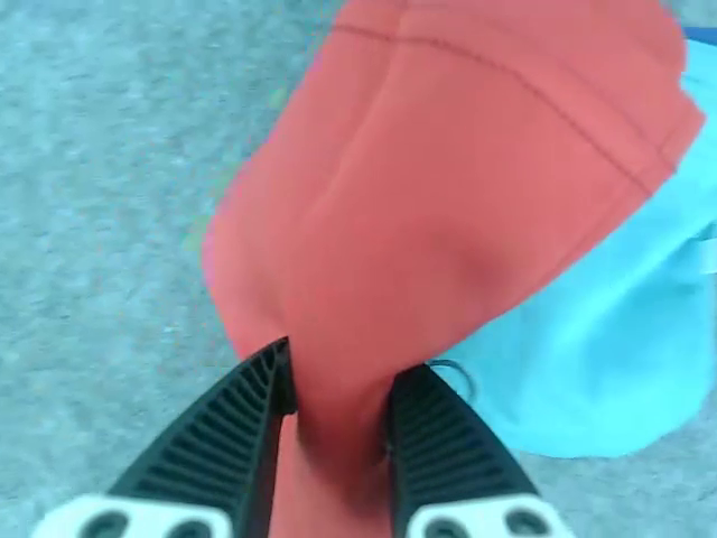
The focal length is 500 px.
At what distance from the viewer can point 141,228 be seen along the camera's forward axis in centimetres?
25.4

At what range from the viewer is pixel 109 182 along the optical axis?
0.255 m

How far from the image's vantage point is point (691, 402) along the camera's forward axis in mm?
194

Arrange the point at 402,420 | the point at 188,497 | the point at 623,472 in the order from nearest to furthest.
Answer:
the point at 188,497
the point at 402,420
the point at 623,472

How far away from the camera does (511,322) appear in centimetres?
19.8

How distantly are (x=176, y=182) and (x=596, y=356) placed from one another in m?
0.208

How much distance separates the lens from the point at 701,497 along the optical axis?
9.80 inches

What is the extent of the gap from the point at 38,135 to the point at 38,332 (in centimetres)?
9.9

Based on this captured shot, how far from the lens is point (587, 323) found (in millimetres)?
196

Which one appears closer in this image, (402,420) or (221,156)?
(402,420)

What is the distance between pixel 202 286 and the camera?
0.252m

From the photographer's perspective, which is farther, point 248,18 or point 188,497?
point 248,18

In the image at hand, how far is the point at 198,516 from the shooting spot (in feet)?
0.237

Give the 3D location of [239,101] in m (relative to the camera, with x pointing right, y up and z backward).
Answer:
(-0.065, 0.084, -0.254)

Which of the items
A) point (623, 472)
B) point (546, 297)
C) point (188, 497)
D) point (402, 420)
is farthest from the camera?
point (623, 472)

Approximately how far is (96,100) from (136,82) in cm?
2.2

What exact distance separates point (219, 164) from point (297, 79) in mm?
58

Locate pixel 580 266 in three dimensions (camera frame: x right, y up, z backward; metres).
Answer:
(0.082, 0.001, -0.197)

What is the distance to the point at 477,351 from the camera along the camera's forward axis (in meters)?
0.199

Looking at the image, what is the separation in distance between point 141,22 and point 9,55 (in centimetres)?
7.1

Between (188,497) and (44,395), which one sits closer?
(188,497)

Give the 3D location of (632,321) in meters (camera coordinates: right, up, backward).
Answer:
(0.102, -0.020, -0.196)

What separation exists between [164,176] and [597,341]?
21.3 centimetres
